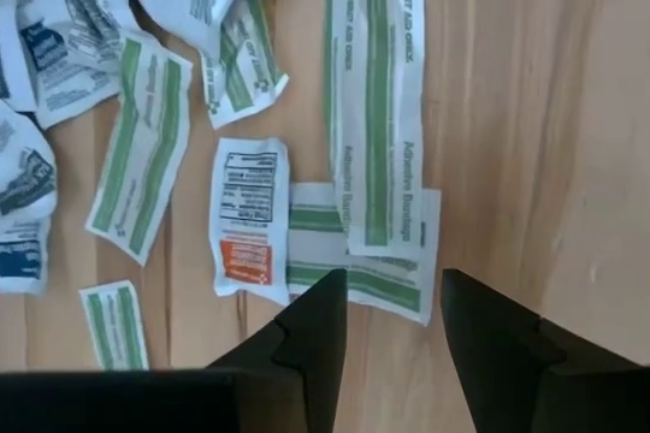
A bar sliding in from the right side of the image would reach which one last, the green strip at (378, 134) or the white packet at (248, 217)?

the white packet

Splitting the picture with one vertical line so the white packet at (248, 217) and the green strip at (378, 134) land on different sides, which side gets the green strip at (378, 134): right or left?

right

